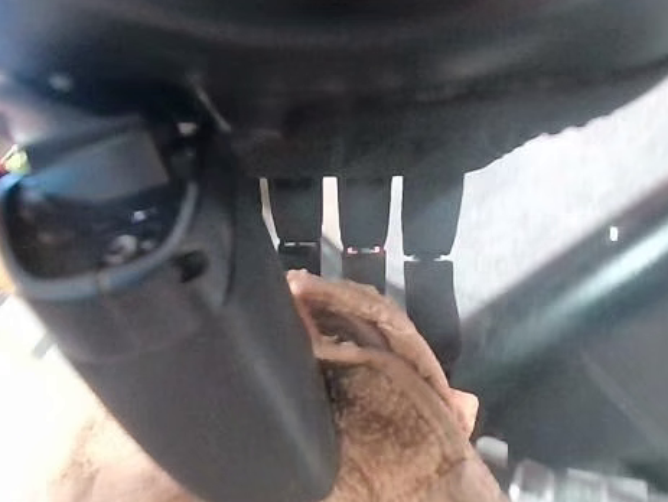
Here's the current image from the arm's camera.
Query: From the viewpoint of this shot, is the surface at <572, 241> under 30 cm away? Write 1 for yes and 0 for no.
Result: 1
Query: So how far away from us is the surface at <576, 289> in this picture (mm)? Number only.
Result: 153
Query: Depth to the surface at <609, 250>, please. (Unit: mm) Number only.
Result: 155
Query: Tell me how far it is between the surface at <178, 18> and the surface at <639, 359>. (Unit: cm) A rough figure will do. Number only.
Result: 17
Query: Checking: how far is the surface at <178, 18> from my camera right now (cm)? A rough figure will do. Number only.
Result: 5
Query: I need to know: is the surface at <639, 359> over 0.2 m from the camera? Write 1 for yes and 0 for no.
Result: 0
